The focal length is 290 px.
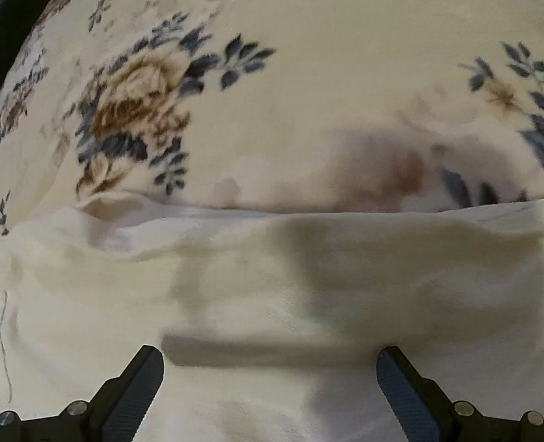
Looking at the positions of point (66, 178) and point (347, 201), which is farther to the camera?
point (66, 178)

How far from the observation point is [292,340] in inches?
4.27

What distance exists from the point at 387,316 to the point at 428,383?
0.035 metres

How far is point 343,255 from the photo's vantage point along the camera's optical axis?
108 mm

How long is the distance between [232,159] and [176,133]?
0.050m

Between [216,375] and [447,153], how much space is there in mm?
160

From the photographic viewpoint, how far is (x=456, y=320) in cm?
9.6

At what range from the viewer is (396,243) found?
10.4 cm

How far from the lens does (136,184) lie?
172 millimetres

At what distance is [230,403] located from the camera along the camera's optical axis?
0.110 meters

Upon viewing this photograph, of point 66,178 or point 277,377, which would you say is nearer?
point 277,377

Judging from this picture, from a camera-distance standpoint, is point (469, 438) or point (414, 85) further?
point (414, 85)

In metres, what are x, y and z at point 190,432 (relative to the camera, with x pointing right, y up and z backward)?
(-0.041, -0.103, -0.109)

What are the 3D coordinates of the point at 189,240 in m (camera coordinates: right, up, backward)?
(-0.035, -0.008, -0.120)

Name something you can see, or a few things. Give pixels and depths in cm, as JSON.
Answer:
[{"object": "white pants", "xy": [266, 314], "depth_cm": 11.3}]

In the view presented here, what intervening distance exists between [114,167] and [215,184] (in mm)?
89

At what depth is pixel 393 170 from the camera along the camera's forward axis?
0.436ft

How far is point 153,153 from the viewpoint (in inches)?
6.88
